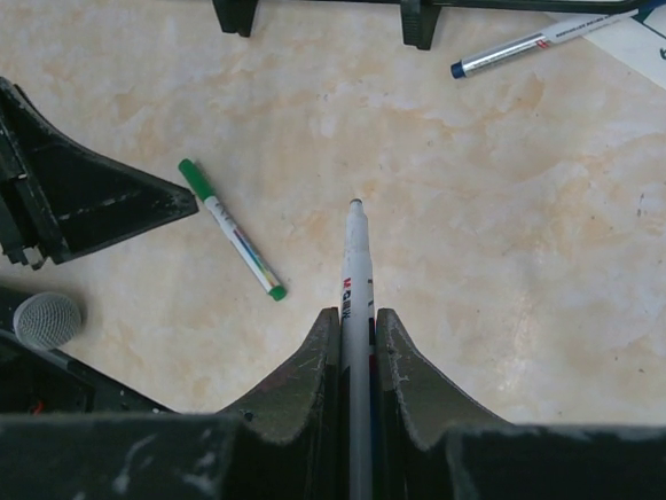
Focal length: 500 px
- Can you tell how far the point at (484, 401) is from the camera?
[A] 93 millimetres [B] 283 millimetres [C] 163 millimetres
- B
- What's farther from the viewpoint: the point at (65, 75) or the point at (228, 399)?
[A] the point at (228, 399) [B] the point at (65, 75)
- B
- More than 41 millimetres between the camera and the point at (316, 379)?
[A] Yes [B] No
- A
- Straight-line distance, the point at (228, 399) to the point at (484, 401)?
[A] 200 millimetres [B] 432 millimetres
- A
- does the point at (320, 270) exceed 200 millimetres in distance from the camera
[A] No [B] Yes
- B
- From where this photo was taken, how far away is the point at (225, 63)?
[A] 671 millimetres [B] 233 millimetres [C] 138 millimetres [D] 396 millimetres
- D
